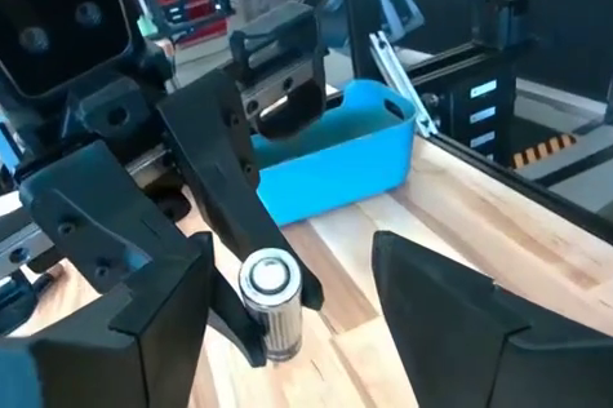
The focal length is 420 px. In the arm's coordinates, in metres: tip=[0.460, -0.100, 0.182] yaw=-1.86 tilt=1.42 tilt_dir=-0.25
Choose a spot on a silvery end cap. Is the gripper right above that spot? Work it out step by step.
Silvery end cap: pixel (271, 275)
Where the gripper would land: (299, 252)
Gap right in the picture ≈ -0.008 m
Gap up in the picture ≈ -0.007 m
Picture right, in the arm's axes = (cos(yaw), sin(yaw)) = (cos(-1.86), sin(-1.86)) = (-0.285, -0.958)
Picture up, in the arm's axes = (-sin(yaw), cos(yaw)) = (0.958, -0.285)
Move = gap right · picture right + gap up · picture up = -0.008 · (-0.285, -0.958) + (-0.007) · (0.958, -0.285) = (-0.004, 0.010) m
Target = tip + move = (0.460, -0.100) + (-0.004, 0.010) = (0.456, -0.090) m
Distance to move = √((-0.004)² + 0.010²) = 0.011 m
Lined up (within 0.02 m)? 0.011 < 0.02, so yes
